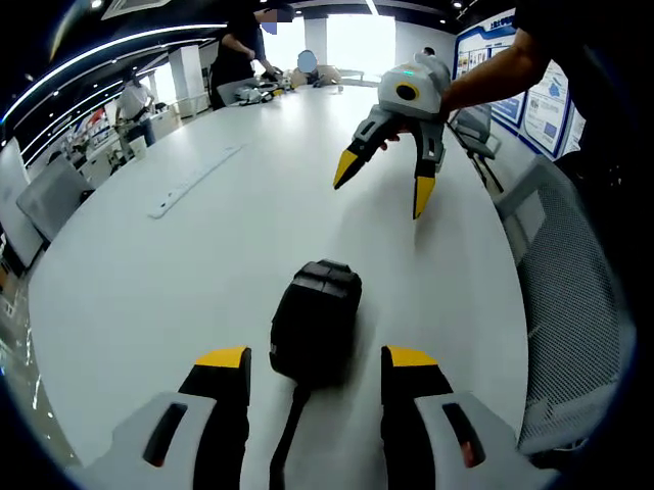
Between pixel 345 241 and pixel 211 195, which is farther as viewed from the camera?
pixel 211 195

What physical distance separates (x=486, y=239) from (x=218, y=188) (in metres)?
0.465

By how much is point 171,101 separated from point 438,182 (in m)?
6.418

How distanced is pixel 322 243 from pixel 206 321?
0.160 meters

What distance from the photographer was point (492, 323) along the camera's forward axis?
0.179 m

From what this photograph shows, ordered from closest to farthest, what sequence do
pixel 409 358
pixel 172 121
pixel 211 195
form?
pixel 409 358 < pixel 211 195 < pixel 172 121

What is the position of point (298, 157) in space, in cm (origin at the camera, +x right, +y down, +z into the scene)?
(-4.8, -18.8, 41.8)

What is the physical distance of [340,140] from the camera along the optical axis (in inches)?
19.23

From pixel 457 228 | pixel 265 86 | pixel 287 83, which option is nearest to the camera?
pixel 457 228

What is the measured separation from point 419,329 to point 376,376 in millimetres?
64

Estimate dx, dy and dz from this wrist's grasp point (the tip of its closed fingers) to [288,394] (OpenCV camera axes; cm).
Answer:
(-3.1, 6.3, 3.1)

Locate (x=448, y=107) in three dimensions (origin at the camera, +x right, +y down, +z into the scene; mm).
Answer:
(194, -216, 236)

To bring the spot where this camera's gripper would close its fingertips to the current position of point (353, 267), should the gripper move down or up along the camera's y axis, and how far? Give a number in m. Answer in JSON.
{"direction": "up", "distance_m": 0.037}

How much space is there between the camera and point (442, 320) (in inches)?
7.49

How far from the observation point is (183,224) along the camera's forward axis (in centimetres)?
29.2

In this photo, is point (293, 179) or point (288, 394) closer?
point (288, 394)

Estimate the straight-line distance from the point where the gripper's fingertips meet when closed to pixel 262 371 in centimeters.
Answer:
8.9

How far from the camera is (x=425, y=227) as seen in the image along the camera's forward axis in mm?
279

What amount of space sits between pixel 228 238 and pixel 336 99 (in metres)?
1.032

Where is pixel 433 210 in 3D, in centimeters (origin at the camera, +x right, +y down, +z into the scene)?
(17.5, -5.9, 30.2)

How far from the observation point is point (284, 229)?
10.90 inches

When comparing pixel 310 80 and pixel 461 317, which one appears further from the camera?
pixel 310 80

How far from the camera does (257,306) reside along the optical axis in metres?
0.206

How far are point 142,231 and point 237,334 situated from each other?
283mm

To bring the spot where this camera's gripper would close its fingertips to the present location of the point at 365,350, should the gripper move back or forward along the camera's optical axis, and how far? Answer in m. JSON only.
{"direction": "forward", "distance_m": 0.060}

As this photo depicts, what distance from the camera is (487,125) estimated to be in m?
1.768

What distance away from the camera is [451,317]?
19.1 cm
